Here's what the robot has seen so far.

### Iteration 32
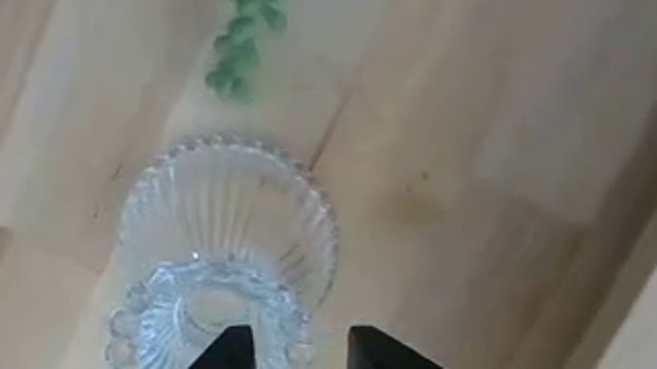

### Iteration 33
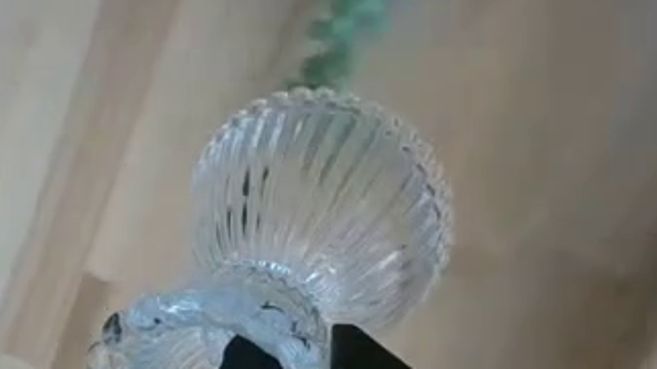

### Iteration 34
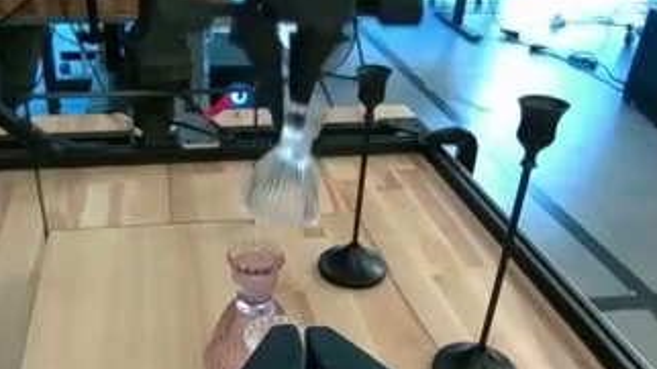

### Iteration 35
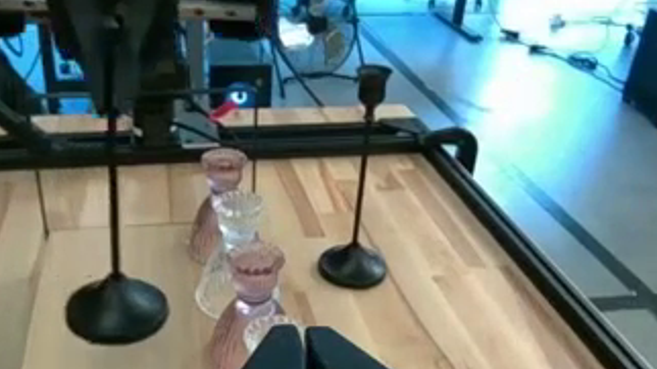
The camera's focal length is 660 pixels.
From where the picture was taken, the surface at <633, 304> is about 215.4 cm away.
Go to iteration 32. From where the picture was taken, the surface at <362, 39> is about 20.5 cm away.
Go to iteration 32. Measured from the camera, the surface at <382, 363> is 8.9 cm away.
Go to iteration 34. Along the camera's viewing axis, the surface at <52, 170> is 82.2 cm out.
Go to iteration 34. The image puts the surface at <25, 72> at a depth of 173.5 cm.
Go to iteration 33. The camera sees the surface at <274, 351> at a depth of 9.3 cm.
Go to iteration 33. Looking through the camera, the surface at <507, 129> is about 23.2 cm away.
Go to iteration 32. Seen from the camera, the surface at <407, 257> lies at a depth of 21.5 cm.
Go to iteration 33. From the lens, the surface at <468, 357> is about 24.3 cm away.
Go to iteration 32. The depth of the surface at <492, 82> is 21.1 cm.
